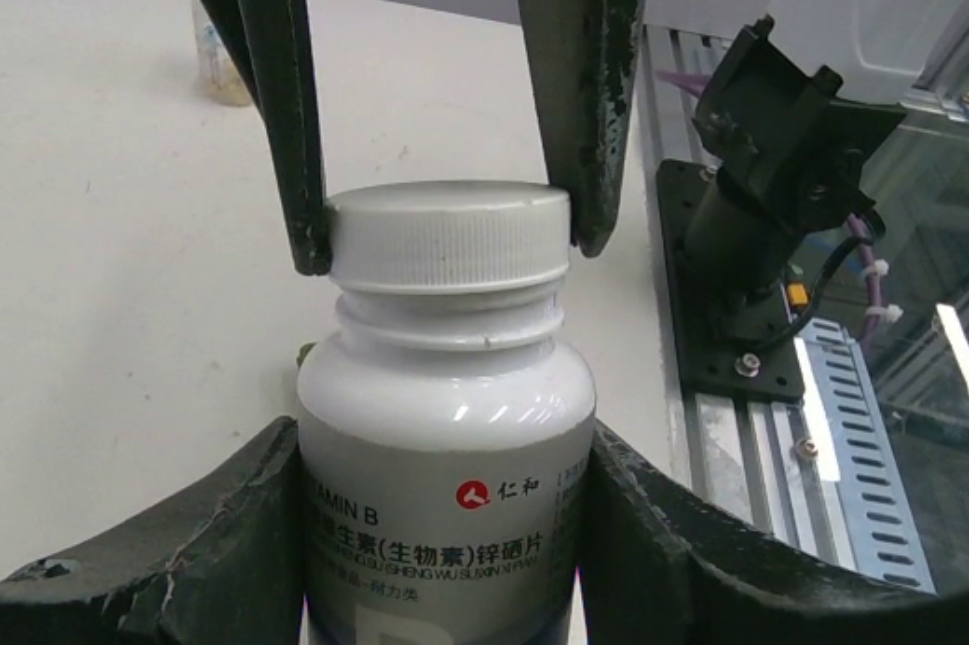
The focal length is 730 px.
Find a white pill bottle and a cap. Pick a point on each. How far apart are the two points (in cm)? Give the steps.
White pill bottle: pixel (446, 528), depth ≈ 10.7 cm
Cap: pixel (450, 235), depth ≈ 9.9 cm
Gap in the image plane ≈ 4.2 cm
Depth gap = 10.7 - 9.9 = 0.8 cm
Total distance = sqrt(gap in the image plane^2 + depth gap^2) = sqrt(4.2^2 + 0.8^2) = 4.3 cm
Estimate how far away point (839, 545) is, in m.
0.354
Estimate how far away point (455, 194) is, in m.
0.109
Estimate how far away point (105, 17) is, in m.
0.542
